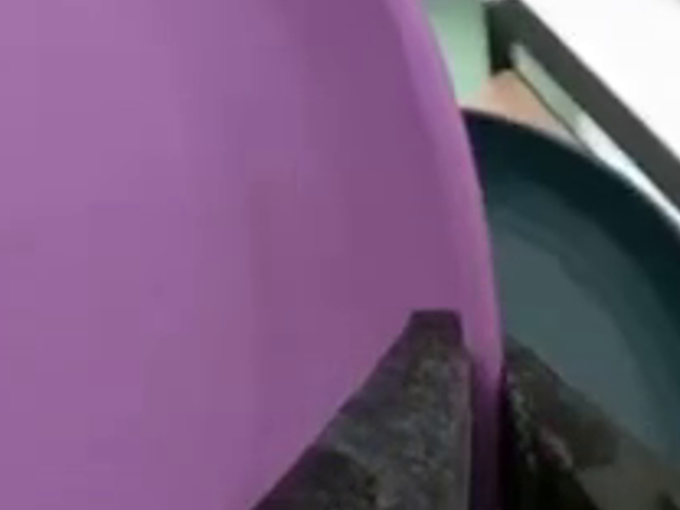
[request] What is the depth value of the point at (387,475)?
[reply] 71 mm
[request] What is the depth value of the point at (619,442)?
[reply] 77 mm
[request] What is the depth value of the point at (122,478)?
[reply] 144 mm
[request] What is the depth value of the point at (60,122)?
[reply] 134 mm
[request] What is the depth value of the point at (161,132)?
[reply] 131 mm
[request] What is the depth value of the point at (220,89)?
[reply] 126 mm
